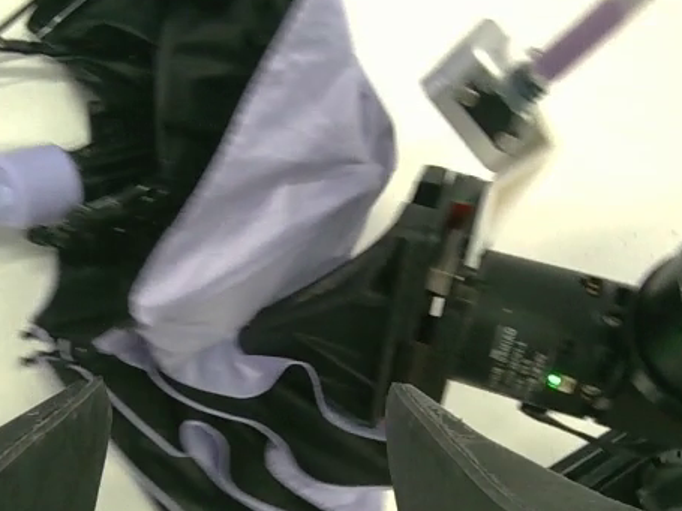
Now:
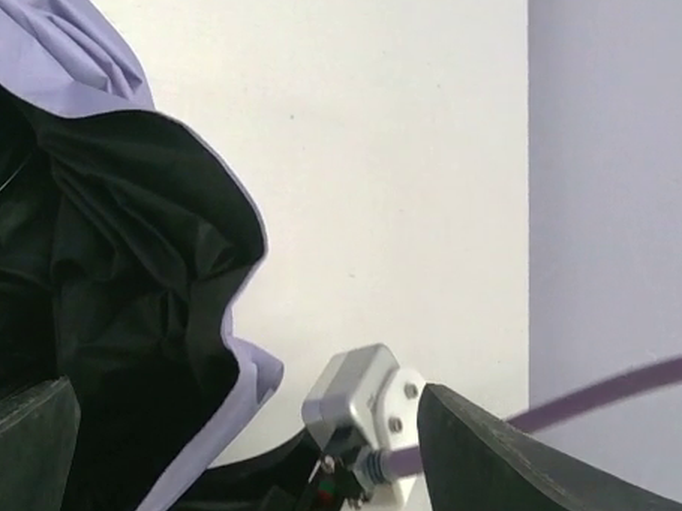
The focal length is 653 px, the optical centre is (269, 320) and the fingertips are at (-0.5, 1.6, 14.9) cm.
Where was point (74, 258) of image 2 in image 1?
out of view
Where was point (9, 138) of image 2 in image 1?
out of view
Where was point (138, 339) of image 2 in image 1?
[226, 27]
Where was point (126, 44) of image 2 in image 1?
out of view
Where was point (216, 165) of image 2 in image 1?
out of view
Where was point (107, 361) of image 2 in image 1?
[198, 61]
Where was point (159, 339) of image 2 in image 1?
[246, 23]
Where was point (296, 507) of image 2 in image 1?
[433, 215]
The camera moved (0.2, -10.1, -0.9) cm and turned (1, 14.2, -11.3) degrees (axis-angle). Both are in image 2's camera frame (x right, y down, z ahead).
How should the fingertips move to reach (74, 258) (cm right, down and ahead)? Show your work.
In image 1: out of view, so can't triangulate
Depth by eye ≈ 24.1 cm
Right of the camera = (x - centre x) · depth / focal length = (74 - 269) · 24.1 / 653 = -7.2 cm
Down from the camera = (y - centre y) · depth / focal length = (258 - 320) · 24.1 / 653 = -2.3 cm
Offset = (right, down, depth) - fingertips = (-7.2, -2.3, 24.1) - (-0.5, 1.6, 14.9) = (-6.7, -3.9, 9.2) cm
Between the fingers? no
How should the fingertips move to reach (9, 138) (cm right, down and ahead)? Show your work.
In image 1: out of view, so can't triangulate
Depth by eye ≈ 28.2 cm
Right of the camera = (x - centre x) · depth / focal length = (9 - 269) · 28.2 / 653 = -11.2 cm
Down from the camera = (y - centre y) · depth / focal length = (138 - 320) · 28.2 / 653 = -7.9 cm
Offset = (right, down, depth) - fingertips = (-11.2, -7.9, 28.2) - (-0.5, 1.6, 14.9) = (-10.7, -9.5, 13.3) cm
Between the fingers? no
